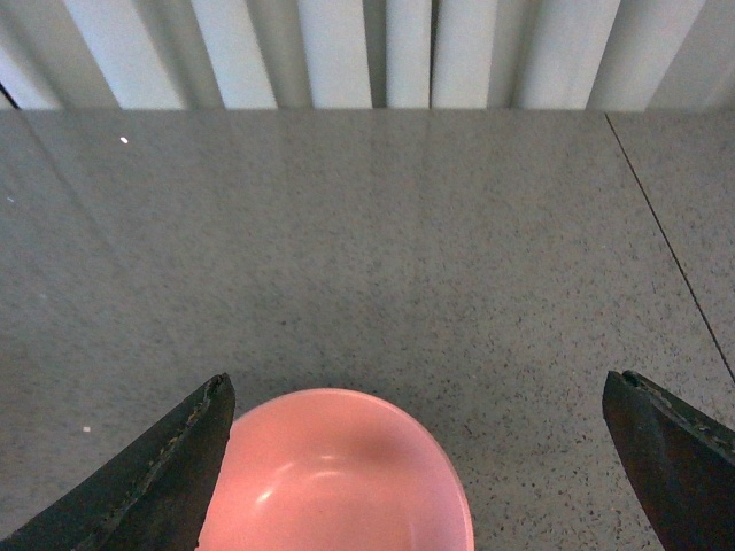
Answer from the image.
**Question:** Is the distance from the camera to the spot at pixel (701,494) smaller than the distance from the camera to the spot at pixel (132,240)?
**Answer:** Yes.

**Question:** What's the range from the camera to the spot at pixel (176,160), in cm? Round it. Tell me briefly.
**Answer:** About 48 cm from the camera.

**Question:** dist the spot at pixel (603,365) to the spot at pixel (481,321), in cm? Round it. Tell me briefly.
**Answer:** Around 9 cm.

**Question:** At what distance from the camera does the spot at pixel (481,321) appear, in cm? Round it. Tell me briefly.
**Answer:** Roughly 34 cm from the viewpoint.

